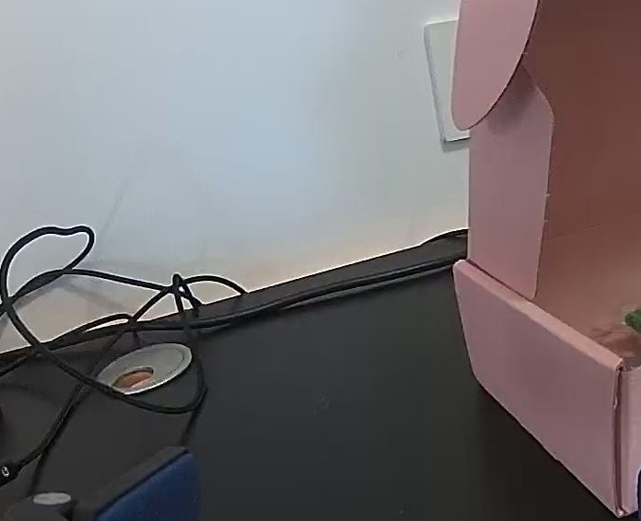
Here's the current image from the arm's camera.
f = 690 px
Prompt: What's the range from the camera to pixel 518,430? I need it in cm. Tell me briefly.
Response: Pixel 518,430 lies at roughly 25.6 cm from the camera.

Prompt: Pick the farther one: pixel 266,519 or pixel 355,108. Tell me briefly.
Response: Given pixel 266,519 and pixel 355,108, the farther one from the lens is pixel 355,108.

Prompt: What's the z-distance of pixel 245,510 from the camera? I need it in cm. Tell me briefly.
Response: Pixel 245,510 has a depth from the camera of 24.7 cm.

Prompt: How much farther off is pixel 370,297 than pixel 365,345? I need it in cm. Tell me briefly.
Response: With pixel 365,345 set to zero depth, pixel 370,297 sits at 6.6 cm.

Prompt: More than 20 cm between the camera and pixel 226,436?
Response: yes

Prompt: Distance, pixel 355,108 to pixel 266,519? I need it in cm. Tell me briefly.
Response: The direct distance between pixel 355,108 and pixel 266,519 works out to 32.0 cm.

